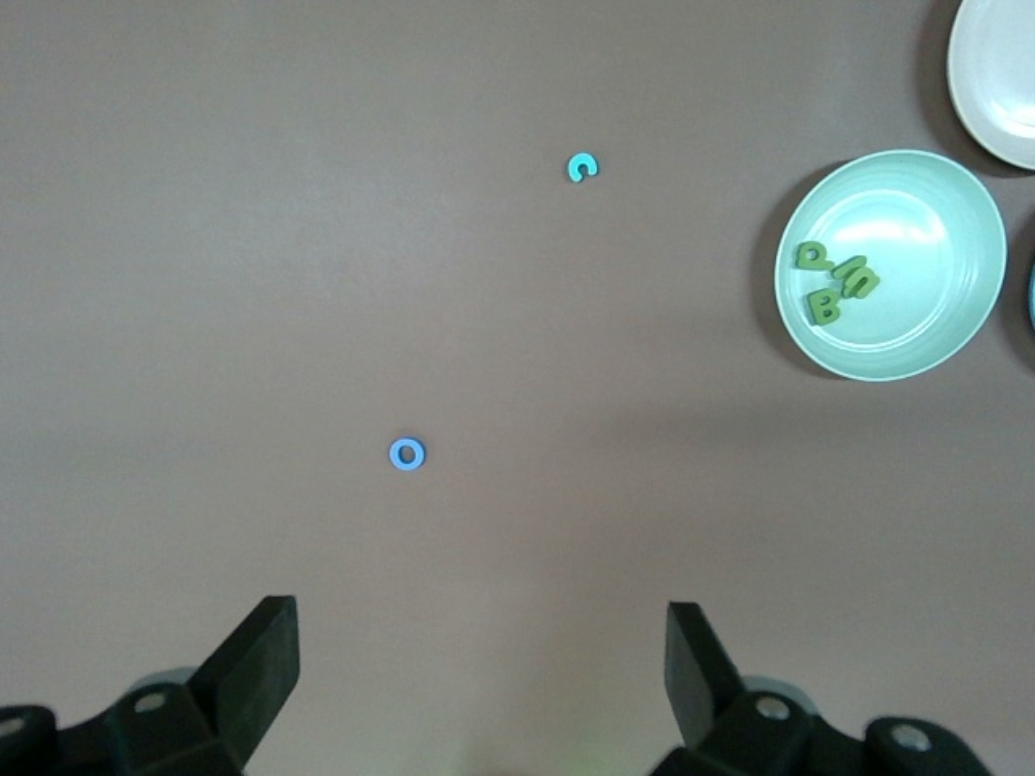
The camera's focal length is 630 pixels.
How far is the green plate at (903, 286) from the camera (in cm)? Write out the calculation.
Actual span ≈ 19.6 cm
Edge pixels: (804, 351), (975, 179)
Apparent span = sqrt((975 - 804)^2 + (351 - 179)^2) = 243 px
Distance from the camera = focal length * actual span / apparent span = 630 * 19.6 / 243 = 50.8 cm
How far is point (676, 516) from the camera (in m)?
0.616
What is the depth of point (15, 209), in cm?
57.2
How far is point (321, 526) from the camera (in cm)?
63.0
